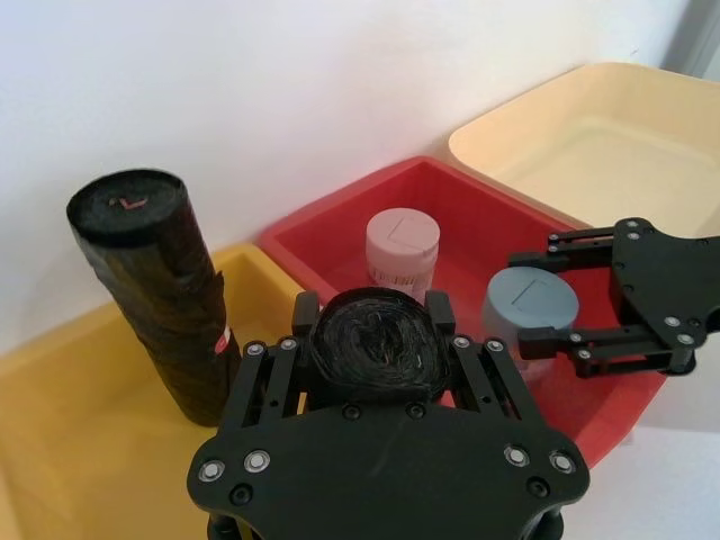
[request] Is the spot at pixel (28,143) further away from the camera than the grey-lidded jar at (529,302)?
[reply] nope
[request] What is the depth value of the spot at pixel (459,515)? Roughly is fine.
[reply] approximately 10 cm
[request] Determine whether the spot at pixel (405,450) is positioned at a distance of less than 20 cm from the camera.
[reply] yep
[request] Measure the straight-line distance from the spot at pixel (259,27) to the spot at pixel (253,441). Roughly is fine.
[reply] approximately 22 cm
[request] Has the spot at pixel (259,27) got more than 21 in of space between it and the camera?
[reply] nope
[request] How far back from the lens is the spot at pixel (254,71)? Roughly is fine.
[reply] approximately 26 cm
